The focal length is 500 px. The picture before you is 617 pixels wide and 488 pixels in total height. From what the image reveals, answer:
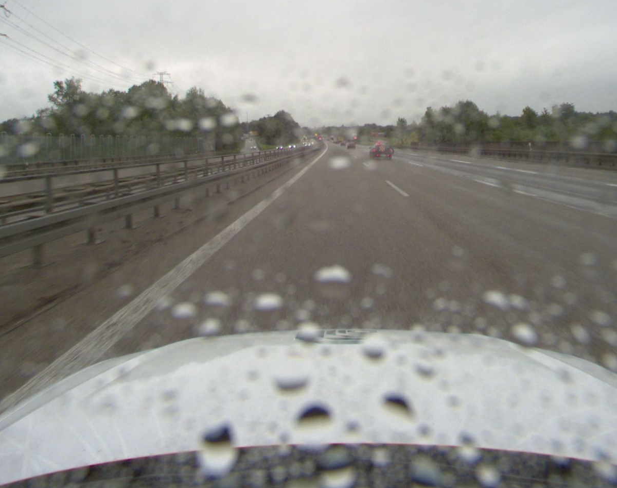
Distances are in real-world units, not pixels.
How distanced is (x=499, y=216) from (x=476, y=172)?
1607 centimetres

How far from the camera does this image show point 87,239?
25.5 ft

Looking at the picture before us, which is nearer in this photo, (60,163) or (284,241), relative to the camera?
(284,241)

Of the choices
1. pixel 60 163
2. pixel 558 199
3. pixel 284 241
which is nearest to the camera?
pixel 284 241

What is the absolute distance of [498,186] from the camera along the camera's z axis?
17.6 m

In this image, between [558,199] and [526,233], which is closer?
[526,233]

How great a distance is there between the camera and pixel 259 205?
518 inches

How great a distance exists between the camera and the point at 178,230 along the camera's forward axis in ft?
29.6

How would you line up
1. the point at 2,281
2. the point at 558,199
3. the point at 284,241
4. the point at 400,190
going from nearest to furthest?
the point at 2,281 < the point at 284,241 < the point at 558,199 < the point at 400,190

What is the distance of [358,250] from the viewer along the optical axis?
292 inches

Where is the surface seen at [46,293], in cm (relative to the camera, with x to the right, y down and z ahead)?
(-265, 46, 540)

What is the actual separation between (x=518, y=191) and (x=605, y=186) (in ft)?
12.3

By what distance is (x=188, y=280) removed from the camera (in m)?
5.99

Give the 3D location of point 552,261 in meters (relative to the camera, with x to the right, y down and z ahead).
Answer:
(3.20, 0.21, 6.56)

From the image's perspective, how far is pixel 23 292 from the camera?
219 inches

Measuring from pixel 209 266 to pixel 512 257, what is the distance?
13.1ft

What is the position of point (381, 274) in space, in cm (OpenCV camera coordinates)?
(87, 34, 612)

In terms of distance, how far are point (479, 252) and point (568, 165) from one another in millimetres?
25639

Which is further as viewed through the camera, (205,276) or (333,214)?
(333,214)

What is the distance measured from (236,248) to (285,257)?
3.10 ft

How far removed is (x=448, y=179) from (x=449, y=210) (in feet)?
34.5

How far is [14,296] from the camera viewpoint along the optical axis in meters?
5.38

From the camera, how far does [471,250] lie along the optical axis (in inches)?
284
